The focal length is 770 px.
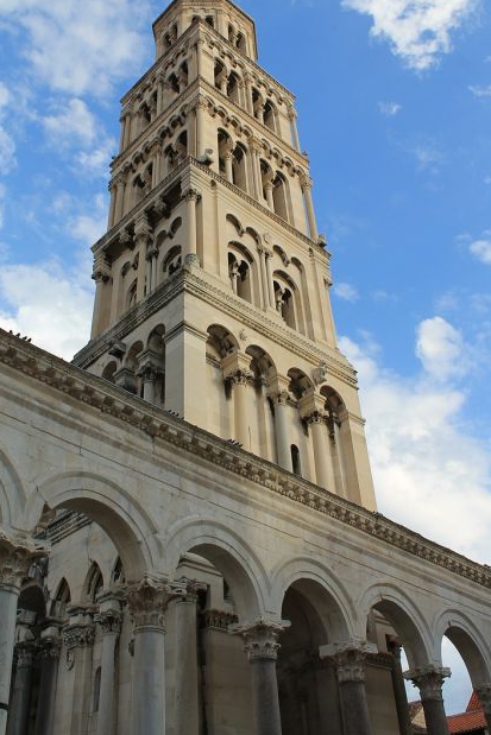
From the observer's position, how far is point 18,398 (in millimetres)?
14731

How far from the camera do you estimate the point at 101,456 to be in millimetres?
15689

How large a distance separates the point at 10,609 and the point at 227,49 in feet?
115

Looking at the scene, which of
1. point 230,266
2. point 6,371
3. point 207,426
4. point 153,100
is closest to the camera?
point 6,371

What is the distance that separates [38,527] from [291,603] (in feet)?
35.3

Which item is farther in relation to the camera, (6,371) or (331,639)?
(331,639)

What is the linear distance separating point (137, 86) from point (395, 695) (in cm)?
3408

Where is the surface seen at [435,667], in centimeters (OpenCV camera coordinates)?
(523, 827, 2148)

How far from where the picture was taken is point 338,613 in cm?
1960

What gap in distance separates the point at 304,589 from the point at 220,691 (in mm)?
3262

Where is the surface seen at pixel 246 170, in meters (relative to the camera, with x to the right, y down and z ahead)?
(0.06, -9.26, 35.79)

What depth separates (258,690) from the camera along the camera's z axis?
661 inches

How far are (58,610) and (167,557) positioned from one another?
8.84 metres

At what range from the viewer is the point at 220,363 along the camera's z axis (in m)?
26.8

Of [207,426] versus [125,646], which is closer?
[125,646]

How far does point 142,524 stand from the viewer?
15.7 meters

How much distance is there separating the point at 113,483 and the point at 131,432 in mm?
1360

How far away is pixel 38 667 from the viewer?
877 inches

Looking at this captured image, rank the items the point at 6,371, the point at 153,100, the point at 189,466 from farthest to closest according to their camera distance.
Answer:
the point at 153,100
the point at 189,466
the point at 6,371

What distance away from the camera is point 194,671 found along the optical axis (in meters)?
17.3

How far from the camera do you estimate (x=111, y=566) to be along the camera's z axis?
20.4 meters

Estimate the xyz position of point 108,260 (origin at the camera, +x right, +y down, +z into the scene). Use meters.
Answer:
(-6.30, -4.94, 35.15)

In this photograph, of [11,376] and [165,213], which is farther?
[165,213]
